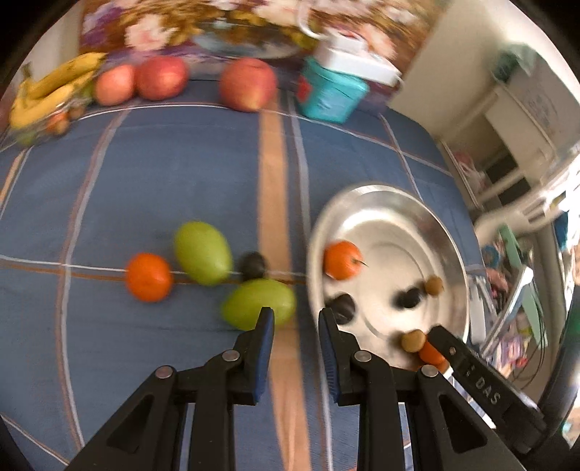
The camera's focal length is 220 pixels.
Input: Can you tell how far the spot at (375, 275) is from the camera (centimeters)? Roughly is fine.
Output: 23
Input: What's farther from the viewpoint: the spot at (270, 223) or the spot at (398, 151)?
Output: spot at (398, 151)
Input: please estimate depth for the spot at (303, 124)
(in centimeters) Roughly is fine.
Output: 27
